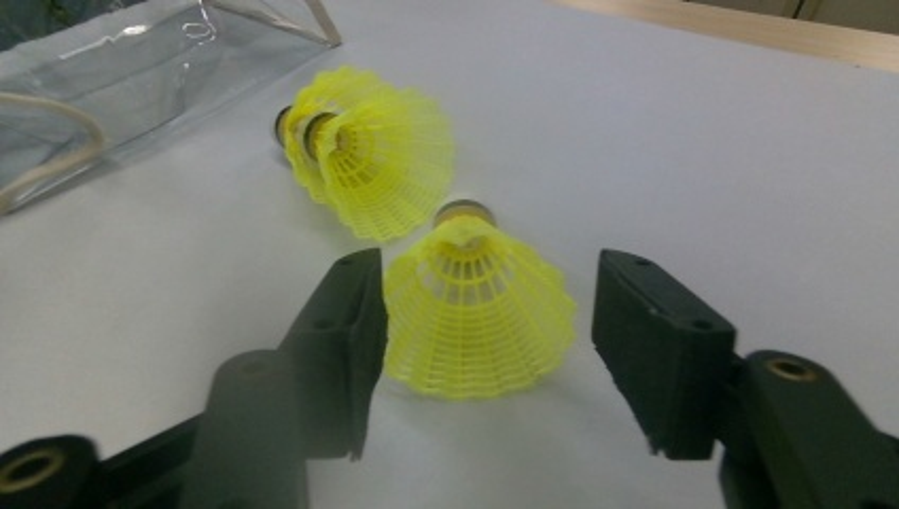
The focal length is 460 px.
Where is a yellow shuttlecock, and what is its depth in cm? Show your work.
Pixel: (478, 302)
Opposite edges: (398, 259), (538, 376)
Apparent size = √((538 - 398)² + (376 - 259)²) = 182 px
Physical size ≈ 6.5 cm
Depth = focal length · physical size / apparent size = 460 · 6.5 / 182 = 16.4 cm
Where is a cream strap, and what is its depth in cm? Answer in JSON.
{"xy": [85, 153], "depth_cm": 26.7}
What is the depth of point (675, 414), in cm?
7.3
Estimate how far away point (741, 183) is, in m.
0.214
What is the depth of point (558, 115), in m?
0.265
